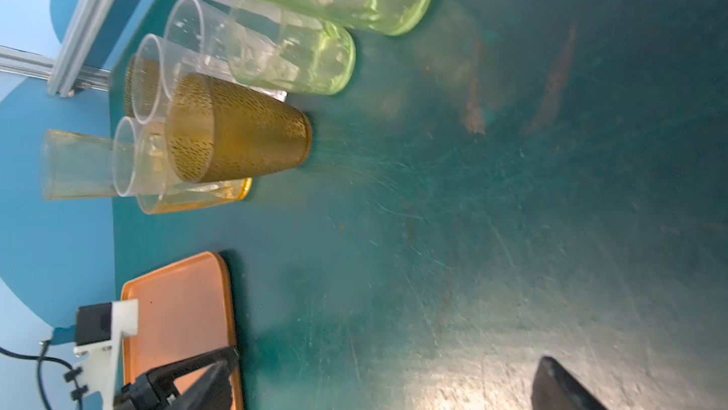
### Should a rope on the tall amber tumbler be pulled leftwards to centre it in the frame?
no

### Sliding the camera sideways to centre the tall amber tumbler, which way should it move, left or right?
left

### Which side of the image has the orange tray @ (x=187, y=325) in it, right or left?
left

